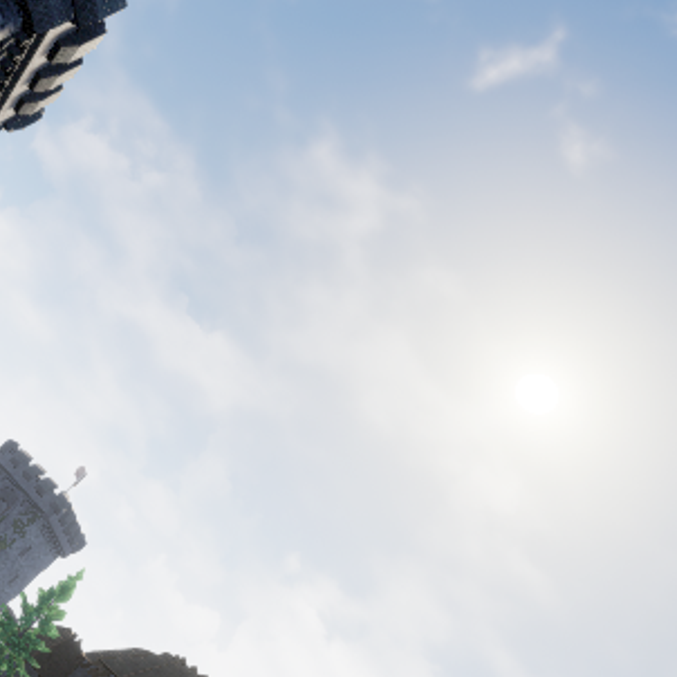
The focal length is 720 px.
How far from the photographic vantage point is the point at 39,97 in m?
25.2

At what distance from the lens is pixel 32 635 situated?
46.4m

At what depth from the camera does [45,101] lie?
25.9 metres

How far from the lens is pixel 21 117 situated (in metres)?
27.5

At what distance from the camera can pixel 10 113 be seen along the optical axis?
26147 mm
